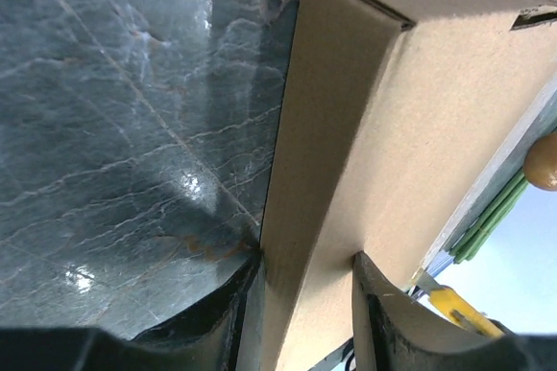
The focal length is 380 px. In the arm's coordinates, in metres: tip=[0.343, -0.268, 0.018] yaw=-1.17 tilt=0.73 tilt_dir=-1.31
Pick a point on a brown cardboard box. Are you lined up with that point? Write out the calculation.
Brown cardboard box: pixel (415, 75)
Where the gripper would land if lowered straight down: (307, 259)
Error right in the image ≈ 0.018 m
Error up in the image ≈ 0.085 m
Image right, in the arm's axes = (cos(yaw), sin(yaw)) = (cos(-1.17), sin(-1.17)) = (0.390, -0.921)
Image up, in the arm's axes = (-sin(yaw), cos(yaw)) = (0.921, 0.390)
Move = error right × image right + error up × image up = 0.018 × (0.390, -0.921) + 0.085 × (0.921, 0.390) = (0.085, 0.017) m
New position = tip + move = (0.343, -0.268) + (0.085, 0.017) = (0.428, -0.251) m
Length of the move = √(0.085² + 0.017²) = 0.087 m
Lined up (within 0.02 m)? 0.087 ≥ 0.02, so no
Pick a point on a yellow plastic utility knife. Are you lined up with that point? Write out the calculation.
Yellow plastic utility knife: pixel (445, 298)
Where the gripper would land if lowered straight down: (307, 259)
Error right in the image ≈ 0.088 m
Error up in the image ≈ -0.111 m
Image right, in the arm's axes = (cos(yaw), sin(yaw)) = (cos(-1.17), sin(-1.17)) = (0.390, -0.921)
Image up, in the arm's axes = (-sin(yaw), cos(yaw)) = (0.921, 0.390)
Move = error right × image right + error up × image up = 0.088 × (0.390, -0.921) + (-0.111) × (0.921, 0.390) = (-0.068, -0.124) m
New position = tip + move = (0.343, -0.268) + (-0.068, -0.124) = (0.275, -0.392) m
Length of the move = √((-0.068)² + (-0.124)²) = 0.141 m
Lined up (within 0.02 m)? 0.141 ≥ 0.02, so no
